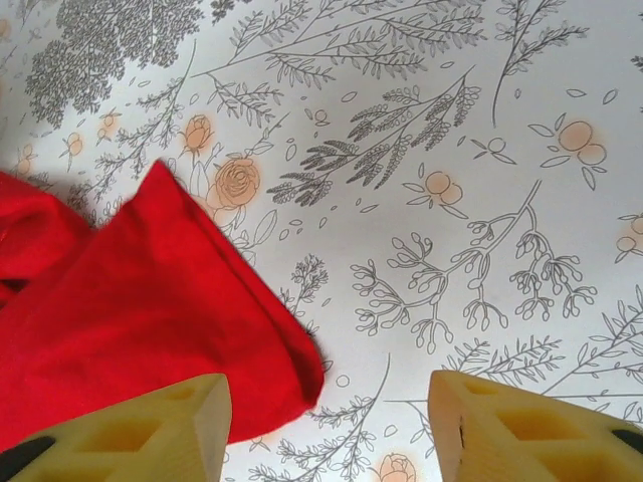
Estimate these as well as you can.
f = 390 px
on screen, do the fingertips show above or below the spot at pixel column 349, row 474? above
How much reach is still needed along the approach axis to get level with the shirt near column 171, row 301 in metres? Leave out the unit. 0.105
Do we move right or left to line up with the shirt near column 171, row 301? left
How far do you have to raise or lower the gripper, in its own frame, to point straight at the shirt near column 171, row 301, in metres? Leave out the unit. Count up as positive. -0.045
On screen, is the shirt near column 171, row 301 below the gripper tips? no
